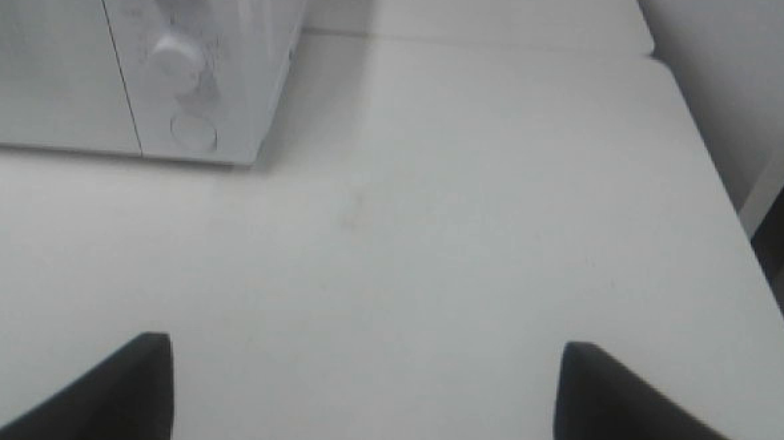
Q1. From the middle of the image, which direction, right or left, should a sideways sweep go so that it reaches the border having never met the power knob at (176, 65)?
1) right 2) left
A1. 1) right

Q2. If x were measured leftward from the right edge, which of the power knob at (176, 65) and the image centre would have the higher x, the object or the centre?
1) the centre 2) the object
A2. 2) the object

